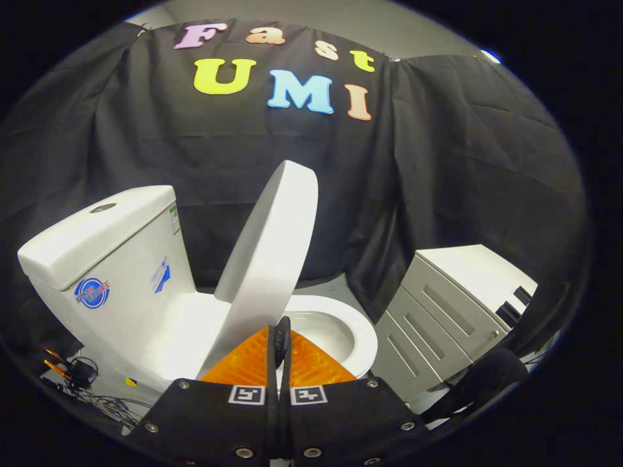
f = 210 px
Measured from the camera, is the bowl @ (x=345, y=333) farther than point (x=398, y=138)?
No.
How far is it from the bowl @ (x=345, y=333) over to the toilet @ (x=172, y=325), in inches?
About 16.5 inches.
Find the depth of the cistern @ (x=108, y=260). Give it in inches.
About 6.8 inches.
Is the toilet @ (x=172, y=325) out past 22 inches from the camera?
No.
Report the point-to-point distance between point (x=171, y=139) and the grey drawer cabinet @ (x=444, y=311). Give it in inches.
About 53.1 inches.
